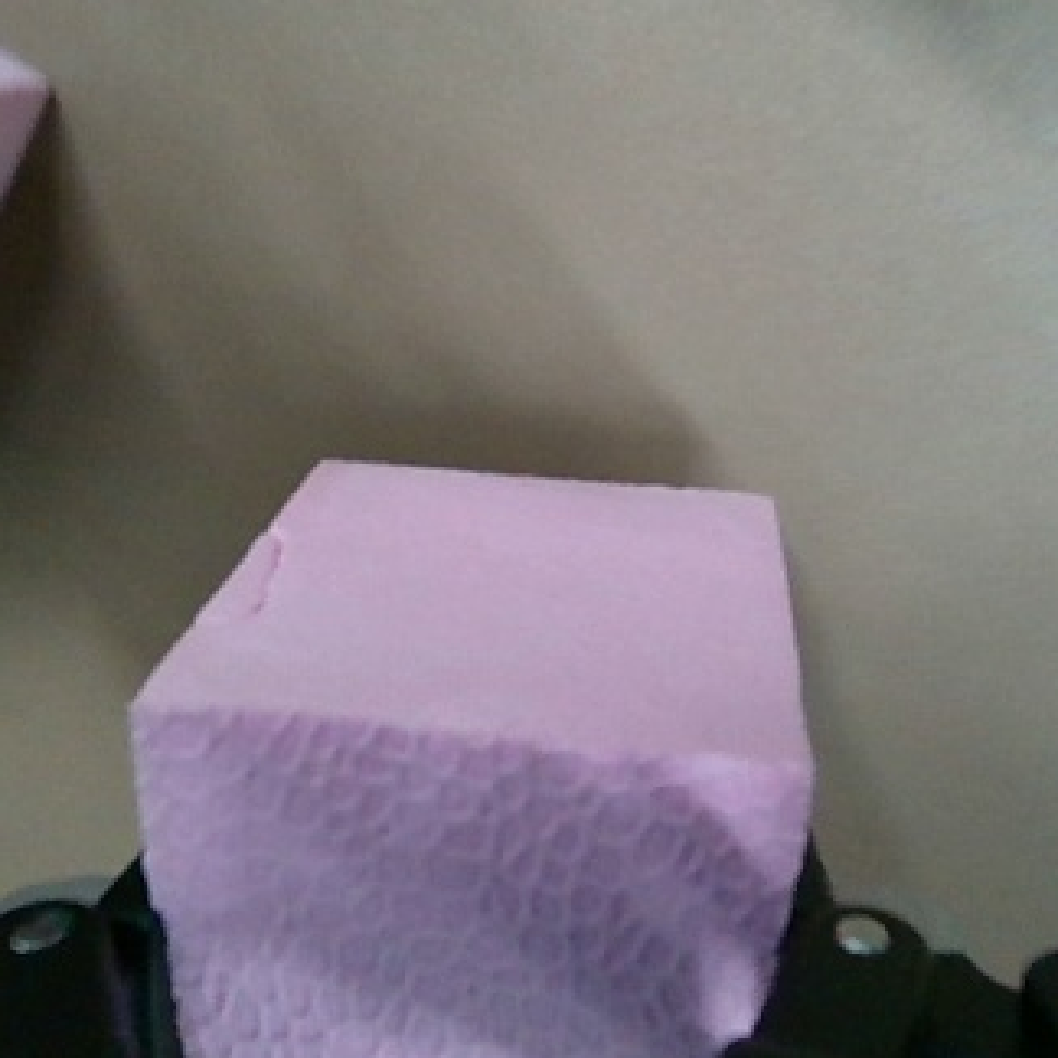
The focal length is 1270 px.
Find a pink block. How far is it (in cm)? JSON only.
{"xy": [475, 755], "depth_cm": 10.8}
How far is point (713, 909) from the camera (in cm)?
11.1
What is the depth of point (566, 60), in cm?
16.9
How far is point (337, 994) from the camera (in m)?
0.117
